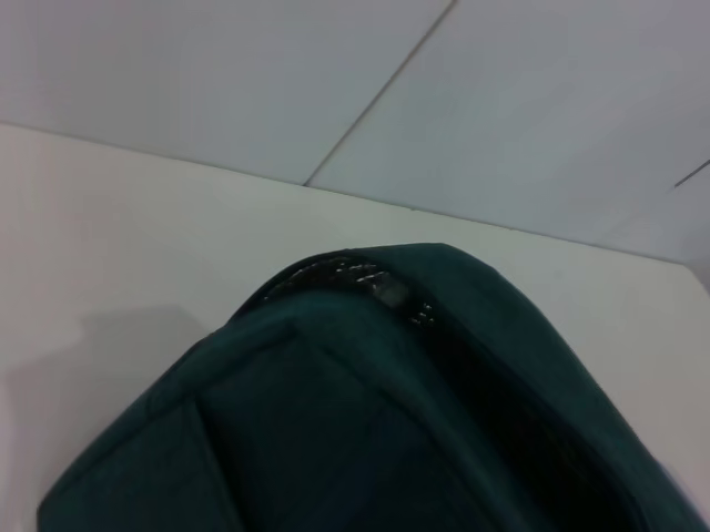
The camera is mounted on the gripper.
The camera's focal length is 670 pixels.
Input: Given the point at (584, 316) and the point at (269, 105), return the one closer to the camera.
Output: the point at (269, 105)
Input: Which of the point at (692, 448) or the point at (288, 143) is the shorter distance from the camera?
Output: the point at (288, 143)
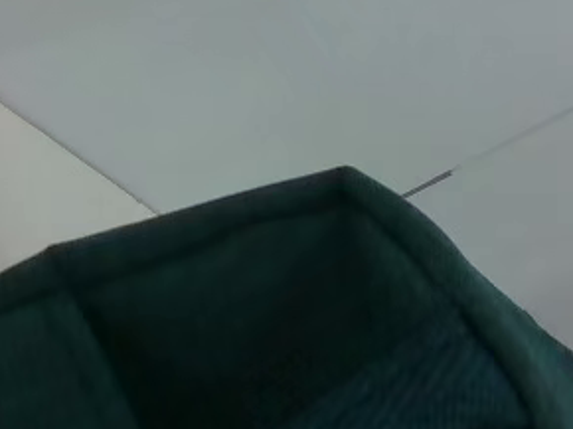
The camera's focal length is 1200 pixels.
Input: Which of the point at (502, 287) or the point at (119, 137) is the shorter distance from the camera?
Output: the point at (119, 137)
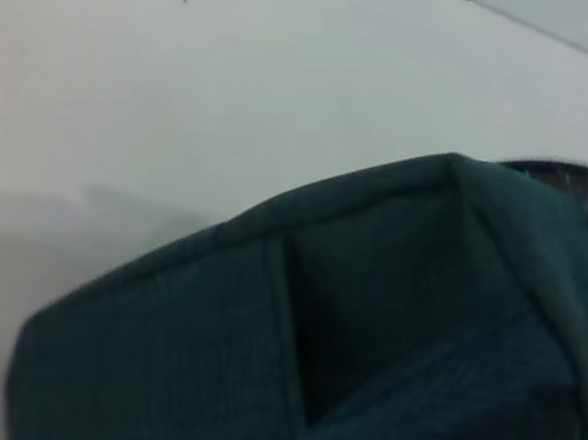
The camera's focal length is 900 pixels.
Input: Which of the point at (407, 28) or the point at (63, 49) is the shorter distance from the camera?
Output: the point at (63, 49)
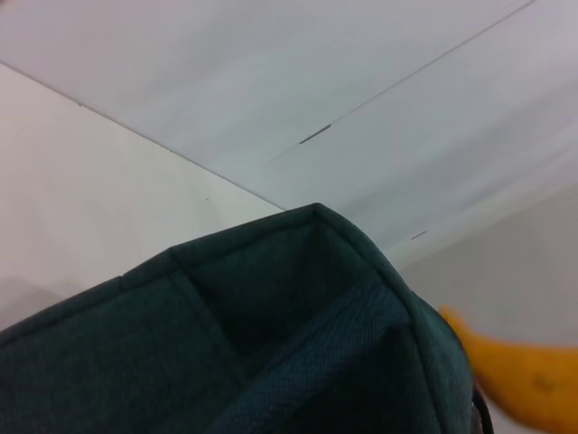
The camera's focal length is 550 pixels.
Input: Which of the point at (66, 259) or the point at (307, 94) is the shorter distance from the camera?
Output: the point at (66, 259)
